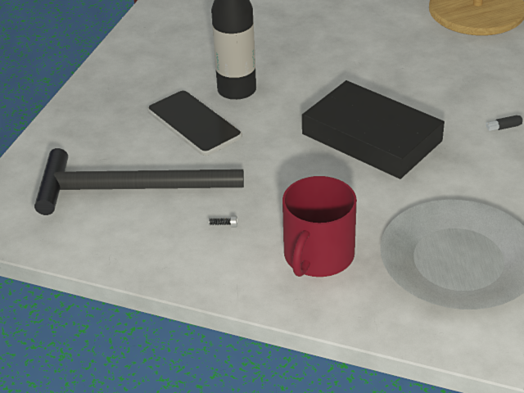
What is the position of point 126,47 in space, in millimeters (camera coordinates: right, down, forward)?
(-220, -241, 1650)

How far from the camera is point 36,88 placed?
3.14 meters

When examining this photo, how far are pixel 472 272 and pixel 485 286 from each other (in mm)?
27

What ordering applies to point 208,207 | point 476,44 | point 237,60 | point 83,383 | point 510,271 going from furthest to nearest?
point 83,383
point 476,44
point 237,60
point 208,207
point 510,271

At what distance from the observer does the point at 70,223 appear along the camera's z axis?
1.33 m

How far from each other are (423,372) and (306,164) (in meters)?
0.38

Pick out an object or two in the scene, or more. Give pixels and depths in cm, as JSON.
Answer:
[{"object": "box", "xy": [372, 128], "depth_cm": 140.4}, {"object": "plug", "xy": [504, 123], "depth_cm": 144.3}]

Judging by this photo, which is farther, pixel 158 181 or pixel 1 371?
pixel 1 371

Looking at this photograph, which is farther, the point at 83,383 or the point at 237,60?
the point at 83,383

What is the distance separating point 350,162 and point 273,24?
385 mm

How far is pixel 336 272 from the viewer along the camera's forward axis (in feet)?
4.08

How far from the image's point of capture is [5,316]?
241.6cm

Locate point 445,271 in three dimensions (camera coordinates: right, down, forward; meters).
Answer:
(0.223, 0.091, 1.236)

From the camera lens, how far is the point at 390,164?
4.502 ft

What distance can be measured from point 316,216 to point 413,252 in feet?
0.43

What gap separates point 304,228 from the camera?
47.05 inches

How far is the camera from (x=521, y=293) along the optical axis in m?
1.19

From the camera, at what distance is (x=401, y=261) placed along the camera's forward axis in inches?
48.90
